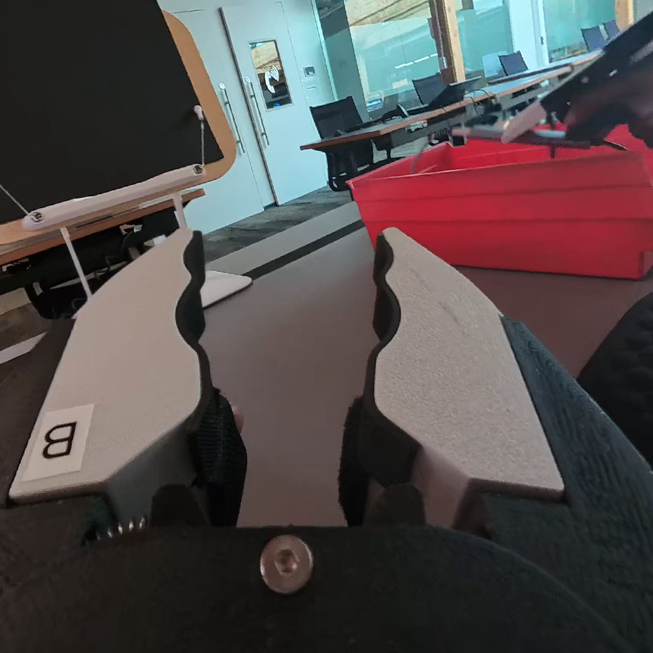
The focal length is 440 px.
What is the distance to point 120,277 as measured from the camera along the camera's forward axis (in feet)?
0.323

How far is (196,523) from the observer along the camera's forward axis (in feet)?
0.195

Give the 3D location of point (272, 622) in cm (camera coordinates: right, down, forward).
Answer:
(-0.6, 2.9, 5.0)

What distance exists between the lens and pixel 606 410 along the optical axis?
22.1cm

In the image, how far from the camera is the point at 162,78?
1.638 feet

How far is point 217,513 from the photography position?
22.2cm

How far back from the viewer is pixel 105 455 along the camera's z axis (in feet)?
0.215

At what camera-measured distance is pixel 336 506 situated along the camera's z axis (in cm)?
22.9

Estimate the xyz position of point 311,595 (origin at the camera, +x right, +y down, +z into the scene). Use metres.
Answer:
(-0.002, 0.028, 0.052)

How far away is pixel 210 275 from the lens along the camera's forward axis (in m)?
0.642

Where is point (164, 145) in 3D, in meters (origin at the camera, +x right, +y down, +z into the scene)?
(-0.209, -0.232, 0.501)

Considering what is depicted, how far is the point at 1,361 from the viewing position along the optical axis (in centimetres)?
53.5
